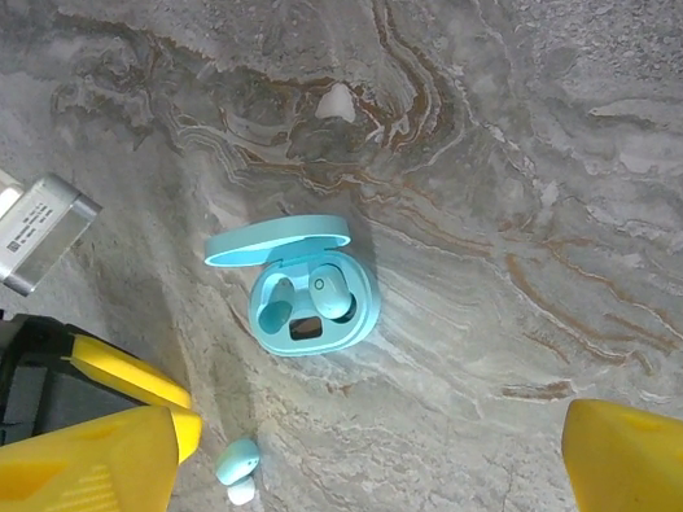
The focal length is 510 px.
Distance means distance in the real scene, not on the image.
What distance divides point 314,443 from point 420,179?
12.1 centimetres

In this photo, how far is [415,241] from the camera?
20.7 cm

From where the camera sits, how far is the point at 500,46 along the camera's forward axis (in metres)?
0.20

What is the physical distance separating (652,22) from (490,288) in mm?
112

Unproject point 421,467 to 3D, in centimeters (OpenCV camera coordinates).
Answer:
(3.1, 8.1, 19.6)

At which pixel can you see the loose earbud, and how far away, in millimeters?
(236, 459), 226 millimeters

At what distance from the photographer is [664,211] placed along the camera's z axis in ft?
0.54

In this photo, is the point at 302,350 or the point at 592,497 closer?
the point at 592,497

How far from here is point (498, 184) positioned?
7.58 inches

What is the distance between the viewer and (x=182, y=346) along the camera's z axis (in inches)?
10.35

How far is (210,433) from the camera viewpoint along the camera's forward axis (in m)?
0.25

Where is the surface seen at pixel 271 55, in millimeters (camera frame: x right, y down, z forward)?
(-36, -102, 255)

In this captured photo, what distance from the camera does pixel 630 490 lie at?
0.236ft

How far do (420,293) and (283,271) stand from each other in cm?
5.8

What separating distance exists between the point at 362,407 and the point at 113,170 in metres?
0.21

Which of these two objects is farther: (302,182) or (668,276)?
(302,182)

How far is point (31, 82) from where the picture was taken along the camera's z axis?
359mm

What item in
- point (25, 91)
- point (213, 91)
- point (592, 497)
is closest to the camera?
point (592, 497)
